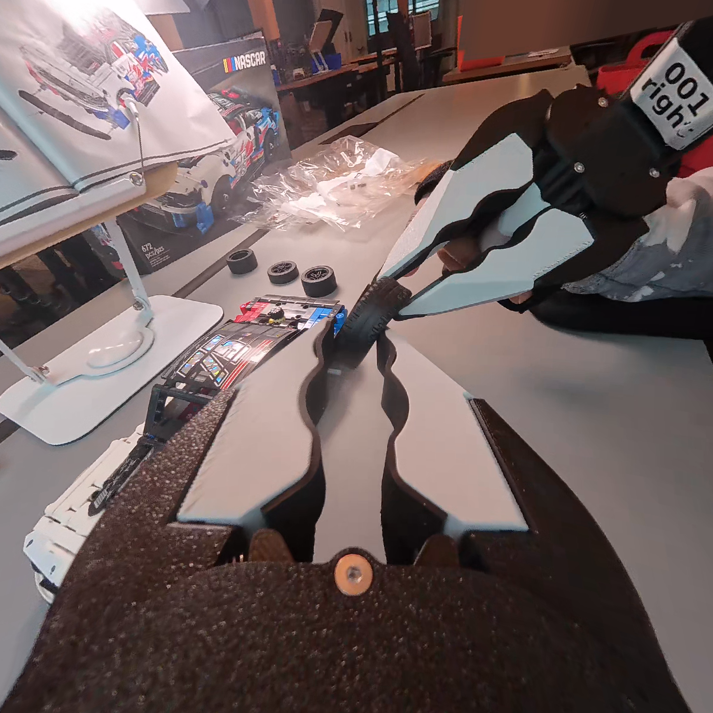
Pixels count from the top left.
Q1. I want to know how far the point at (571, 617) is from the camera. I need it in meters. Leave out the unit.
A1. 0.050

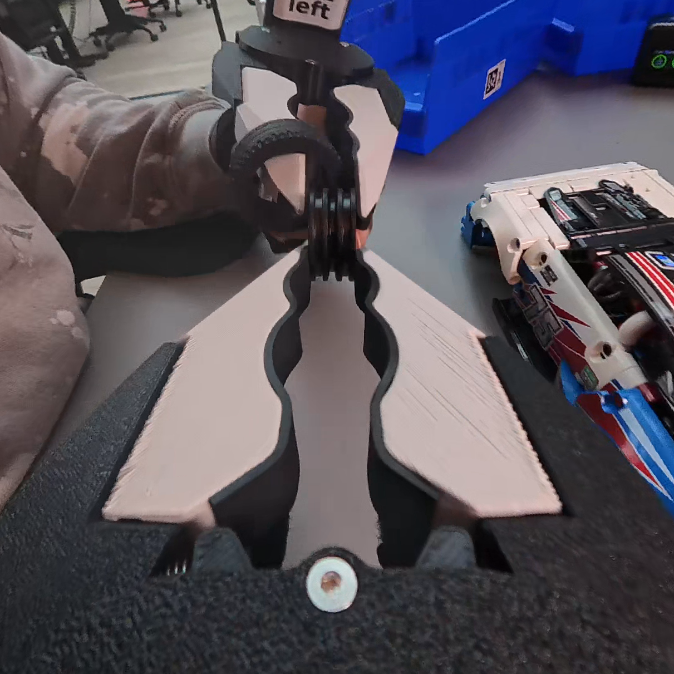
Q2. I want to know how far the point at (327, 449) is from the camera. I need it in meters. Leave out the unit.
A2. 0.226

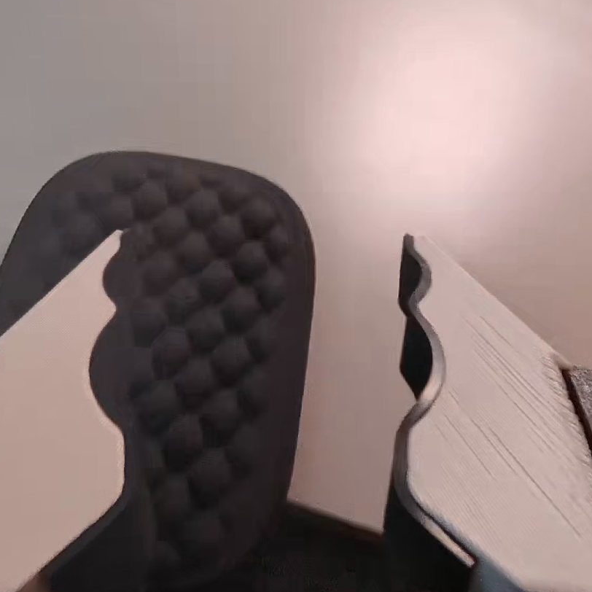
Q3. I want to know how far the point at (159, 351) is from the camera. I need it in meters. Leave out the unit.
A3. 0.218

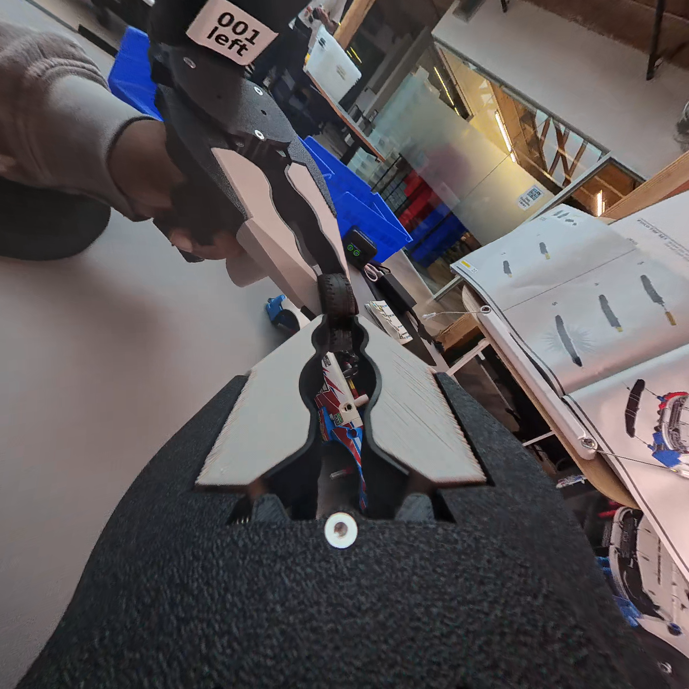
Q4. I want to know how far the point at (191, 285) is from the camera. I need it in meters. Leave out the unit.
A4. 0.286

